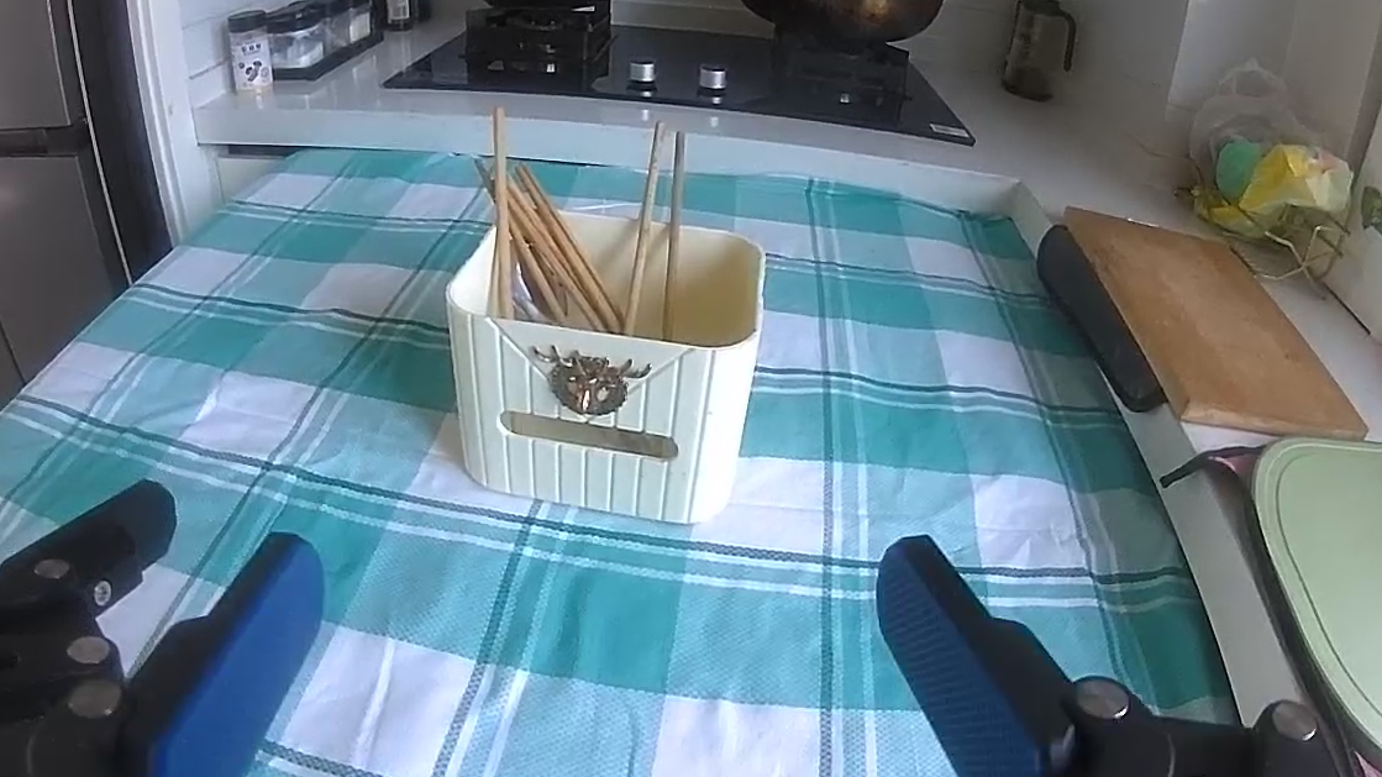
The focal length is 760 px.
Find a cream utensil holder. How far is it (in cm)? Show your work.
Location: (632, 425)
Edges: (450, 343), (749, 383)
Span in the image = sqrt((749 - 450)^2 + (383 - 343)^2) = 302 px
True span ≈ 15.6 cm
Distance = focal length * true span / span in the image = 760 * 15.6 / 302 = 39.3 cm
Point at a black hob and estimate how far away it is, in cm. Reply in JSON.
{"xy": [509, 51], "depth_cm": 101.4}
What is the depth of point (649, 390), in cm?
37.4
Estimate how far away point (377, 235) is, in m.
0.708
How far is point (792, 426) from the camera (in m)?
0.493
